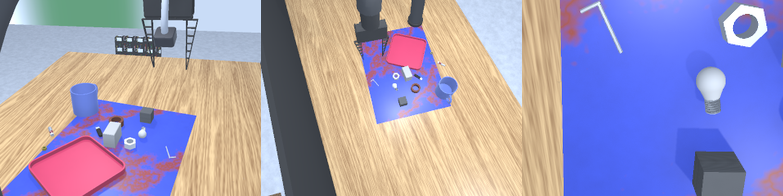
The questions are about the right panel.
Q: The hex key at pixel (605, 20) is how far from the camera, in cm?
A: It's roughly 33.3 cm from the lens.
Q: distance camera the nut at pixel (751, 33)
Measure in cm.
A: Approximately 34.4 cm.
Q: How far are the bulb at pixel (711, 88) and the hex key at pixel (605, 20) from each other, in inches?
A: Roughly 4.2 in.
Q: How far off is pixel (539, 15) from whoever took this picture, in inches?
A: Around 12.9 in.
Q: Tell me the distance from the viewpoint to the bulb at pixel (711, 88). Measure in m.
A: Somewhere near 0.344 m.
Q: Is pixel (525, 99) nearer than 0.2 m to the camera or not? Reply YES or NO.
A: NO
